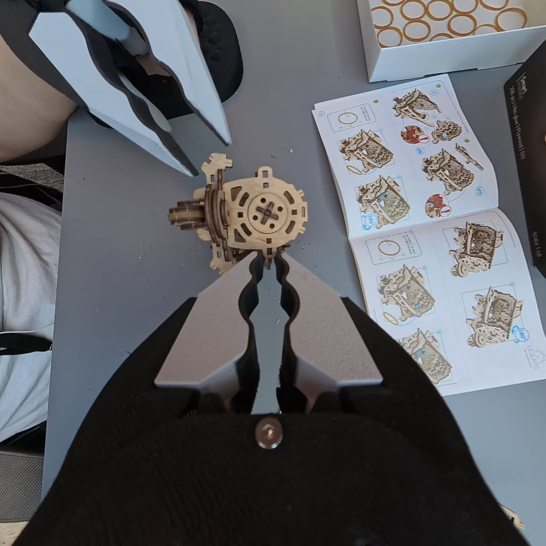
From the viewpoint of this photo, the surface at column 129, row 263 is 23.8 cm away.
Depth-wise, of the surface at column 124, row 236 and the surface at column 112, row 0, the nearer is the surface at column 112, row 0.
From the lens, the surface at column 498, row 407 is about 19.3 cm away.
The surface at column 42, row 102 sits 24.3 cm from the camera.
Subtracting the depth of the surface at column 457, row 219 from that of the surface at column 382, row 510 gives -17.6 cm.
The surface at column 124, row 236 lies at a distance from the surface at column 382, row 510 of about 28.0 cm.
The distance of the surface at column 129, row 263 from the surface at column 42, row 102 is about 19.6 cm.
